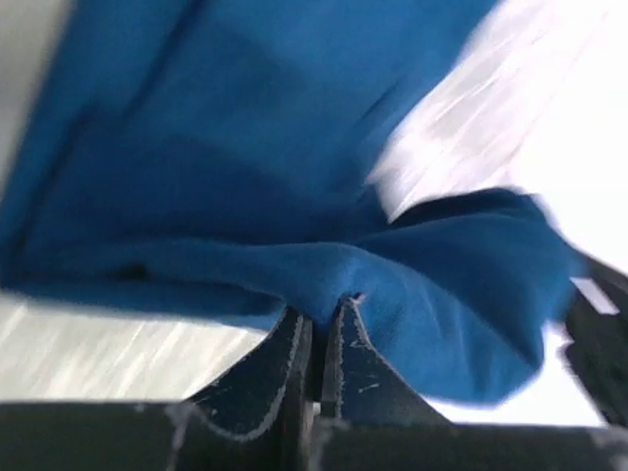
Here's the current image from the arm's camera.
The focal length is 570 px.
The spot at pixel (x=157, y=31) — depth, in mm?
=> Approximately 193 mm.
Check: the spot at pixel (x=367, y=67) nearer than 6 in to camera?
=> No.
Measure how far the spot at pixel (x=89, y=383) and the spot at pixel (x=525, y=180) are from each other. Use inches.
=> Approximately 26.4 in.
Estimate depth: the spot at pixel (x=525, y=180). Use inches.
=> Approximately 31.2 in.
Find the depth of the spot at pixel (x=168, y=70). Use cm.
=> Approximately 20.8 cm.
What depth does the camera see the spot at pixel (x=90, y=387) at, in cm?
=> Approximately 28.8 cm.
